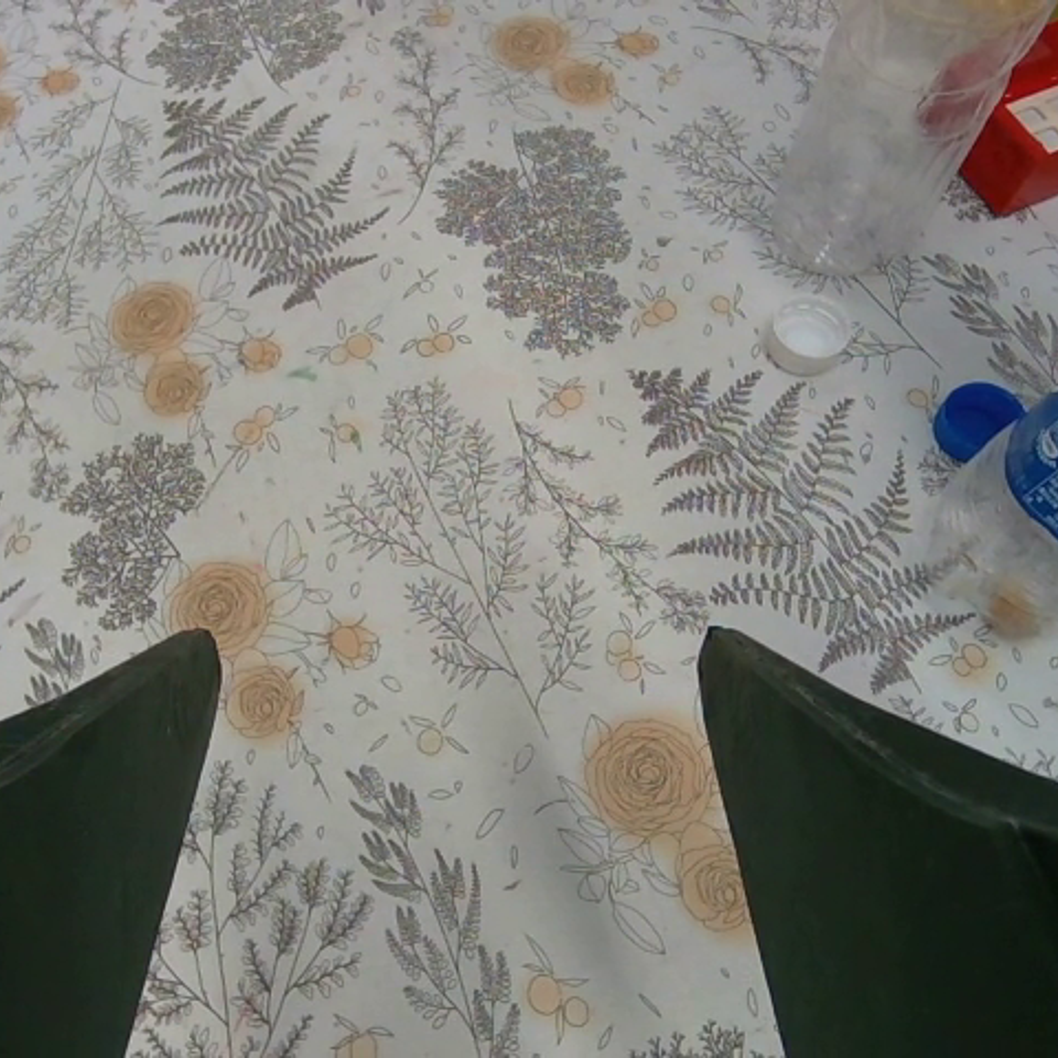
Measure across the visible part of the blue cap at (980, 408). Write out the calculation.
True span ≈ 3.2 cm
Opposite edges: (939, 444), (1004, 388)
Span in the image = √((1004 - 939)² + (444 - 388)²) = 86 px
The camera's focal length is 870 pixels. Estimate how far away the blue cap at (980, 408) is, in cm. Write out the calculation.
Distance = focal length × true span / span in the image = 870 × 3.2 / 86 = 32.4 cm
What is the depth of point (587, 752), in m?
0.30
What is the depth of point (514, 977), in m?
0.28
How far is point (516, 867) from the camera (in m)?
0.29
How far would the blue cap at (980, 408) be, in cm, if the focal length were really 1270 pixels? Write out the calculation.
Distance = focal length × true span / span in the image = 1270 × 3.2 / 86 = 47.3 cm
